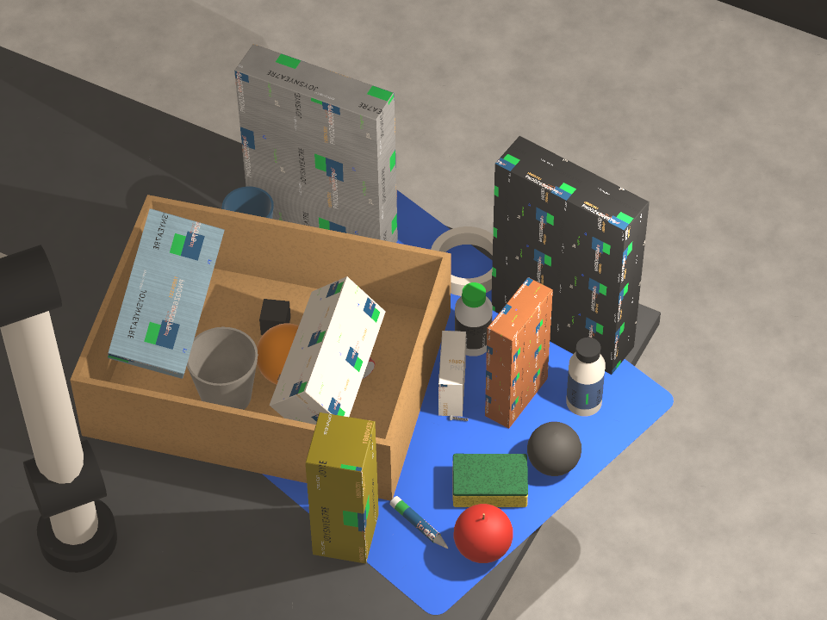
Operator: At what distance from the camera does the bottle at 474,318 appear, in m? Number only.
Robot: 3.05
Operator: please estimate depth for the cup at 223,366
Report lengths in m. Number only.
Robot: 3.07
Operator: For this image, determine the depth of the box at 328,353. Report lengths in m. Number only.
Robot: 2.95
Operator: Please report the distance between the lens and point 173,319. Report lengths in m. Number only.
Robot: 2.97
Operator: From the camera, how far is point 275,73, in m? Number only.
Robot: 3.01
